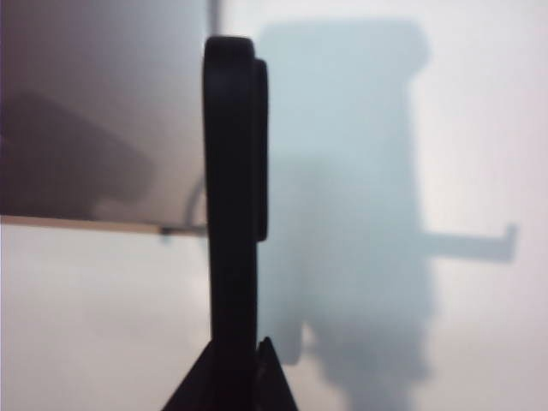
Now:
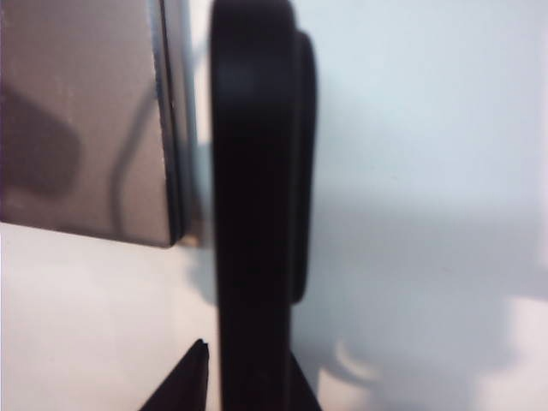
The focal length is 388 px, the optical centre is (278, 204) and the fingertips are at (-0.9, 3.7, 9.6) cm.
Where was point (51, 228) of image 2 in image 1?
[131, 223]
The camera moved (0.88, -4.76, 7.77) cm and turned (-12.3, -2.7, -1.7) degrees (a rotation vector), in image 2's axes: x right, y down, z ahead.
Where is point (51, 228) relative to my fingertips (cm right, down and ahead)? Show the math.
In image 1: (131, 223)
Lens distortion: small
Without the rotation = (131, 223) rotated by (12.3, 2.7, 1.7) degrees = (151, 135)
Shift in x = 151 - 51 = 100 px
Pixels from centre = 151 - 278 = -127 px
Depth = (focal length * move right - pixels from centre * move ahead) / shift = (388 * 0.88 - (-127) * 7.77) / 100 = (341.44 - (-986.79)) / 100 = 1328.23 / 100 = 13.3 cm
Right of the camera = (x - centre x) * depth / focal length = (51 - 278) * 13.3 / 388 = -7.8 cm
Down from the camera = (y - centre y) * depth / focal length = (228 - 204) * 13.3 / 388 = 0.8 cm
Offset = (right, down, depth) - fingertips = (-7.8, 0.8, 13.3) - (-0.9, 3.7, 9.6) = (-6.9, -2.9, 3.7) cm
Between the fingers? no
